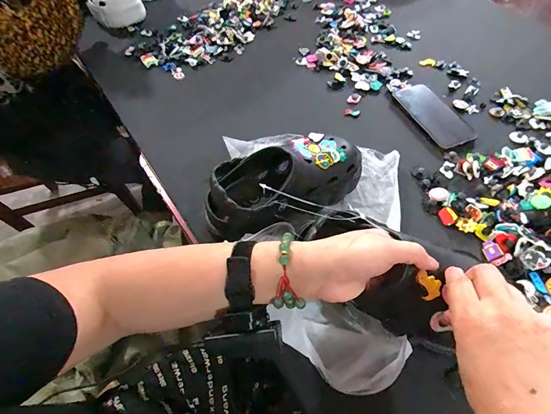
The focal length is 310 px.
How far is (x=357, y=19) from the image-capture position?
0.76 metres

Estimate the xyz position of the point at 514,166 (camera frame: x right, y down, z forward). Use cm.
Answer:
(38.0, -6.4, 49.9)

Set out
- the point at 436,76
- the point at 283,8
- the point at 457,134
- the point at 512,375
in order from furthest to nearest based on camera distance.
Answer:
the point at 283,8
the point at 436,76
the point at 457,134
the point at 512,375

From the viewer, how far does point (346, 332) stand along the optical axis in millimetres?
366

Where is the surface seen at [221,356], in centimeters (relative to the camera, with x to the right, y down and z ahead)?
(-9.5, 26.3, 55.2)

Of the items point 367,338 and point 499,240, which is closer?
point 367,338

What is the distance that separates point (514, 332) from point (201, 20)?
849 millimetres

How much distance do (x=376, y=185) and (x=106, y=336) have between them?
399 millimetres

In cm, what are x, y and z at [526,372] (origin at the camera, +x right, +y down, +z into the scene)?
(16.7, 11.0, 20.8)

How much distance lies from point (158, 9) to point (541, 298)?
107.3 centimetres

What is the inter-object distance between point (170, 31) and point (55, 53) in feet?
0.86

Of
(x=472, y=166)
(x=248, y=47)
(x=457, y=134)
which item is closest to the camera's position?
(x=472, y=166)

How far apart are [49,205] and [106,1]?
2.495 ft

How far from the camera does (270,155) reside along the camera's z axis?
0.43 m

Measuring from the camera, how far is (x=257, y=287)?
0.953ft

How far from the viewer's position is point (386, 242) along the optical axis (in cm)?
28.1

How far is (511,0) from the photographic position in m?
2.03

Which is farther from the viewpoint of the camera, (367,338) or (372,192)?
(372,192)

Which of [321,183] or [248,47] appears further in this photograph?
[248,47]

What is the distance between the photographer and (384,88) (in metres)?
0.63

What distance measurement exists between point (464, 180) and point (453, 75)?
0.934 feet

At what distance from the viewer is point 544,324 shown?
0.751 feet

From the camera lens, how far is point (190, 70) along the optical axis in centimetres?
67.6
